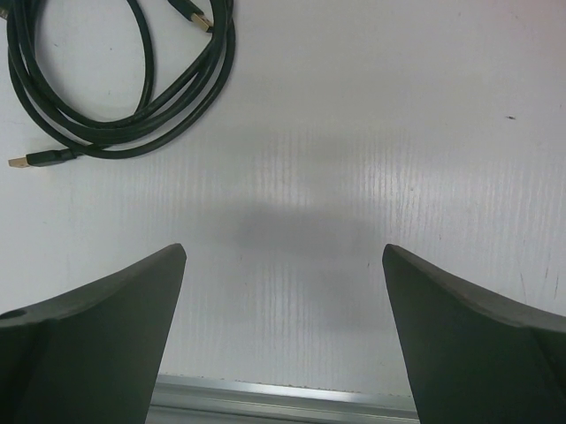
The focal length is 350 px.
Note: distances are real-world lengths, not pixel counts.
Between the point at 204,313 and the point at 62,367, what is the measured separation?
16.5cm

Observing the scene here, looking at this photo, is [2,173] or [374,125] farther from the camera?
[2,173]

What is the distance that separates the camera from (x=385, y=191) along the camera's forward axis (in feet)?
0.698

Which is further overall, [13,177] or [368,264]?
[13,177]

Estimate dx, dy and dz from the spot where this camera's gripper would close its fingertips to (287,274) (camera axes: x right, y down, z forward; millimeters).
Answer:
(4, 20, 74)

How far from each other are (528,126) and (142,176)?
0.790 ft

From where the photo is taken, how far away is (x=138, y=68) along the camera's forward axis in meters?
0.223

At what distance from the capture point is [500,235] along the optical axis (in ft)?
0.681

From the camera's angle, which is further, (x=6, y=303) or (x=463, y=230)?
(x=6, y=303)

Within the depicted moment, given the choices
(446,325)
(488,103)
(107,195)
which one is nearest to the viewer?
(446,325)

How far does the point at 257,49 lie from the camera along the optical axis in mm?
214

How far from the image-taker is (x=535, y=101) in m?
0.200

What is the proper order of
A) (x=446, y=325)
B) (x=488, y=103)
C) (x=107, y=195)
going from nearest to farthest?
(x=446, y=325), (x=488, y=103), (x=107, y=195)

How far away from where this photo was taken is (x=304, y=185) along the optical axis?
21.8cm

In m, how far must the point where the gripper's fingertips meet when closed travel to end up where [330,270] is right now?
0.079

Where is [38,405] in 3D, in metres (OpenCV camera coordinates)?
(-0.048, 0.037, 0.067)

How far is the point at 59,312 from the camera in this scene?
0.078 meters

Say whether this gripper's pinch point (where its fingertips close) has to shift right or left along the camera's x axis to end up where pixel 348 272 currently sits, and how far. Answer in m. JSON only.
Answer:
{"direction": "right", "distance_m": 0.042}

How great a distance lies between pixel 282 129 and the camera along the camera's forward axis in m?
0.216

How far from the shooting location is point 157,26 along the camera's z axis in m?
0.219

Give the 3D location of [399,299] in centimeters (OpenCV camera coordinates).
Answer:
(4.4, 3.2, 13.2)

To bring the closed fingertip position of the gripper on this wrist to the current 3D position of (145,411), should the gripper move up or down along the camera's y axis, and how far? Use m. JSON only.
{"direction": "down", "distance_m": 0.047}

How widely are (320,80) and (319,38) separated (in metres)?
0.025

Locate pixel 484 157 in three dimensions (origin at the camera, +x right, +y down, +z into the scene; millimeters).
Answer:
(120, -35, 205)

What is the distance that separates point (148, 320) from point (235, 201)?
119 millimetres

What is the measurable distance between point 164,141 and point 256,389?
175mm

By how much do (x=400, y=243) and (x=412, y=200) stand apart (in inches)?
1.07
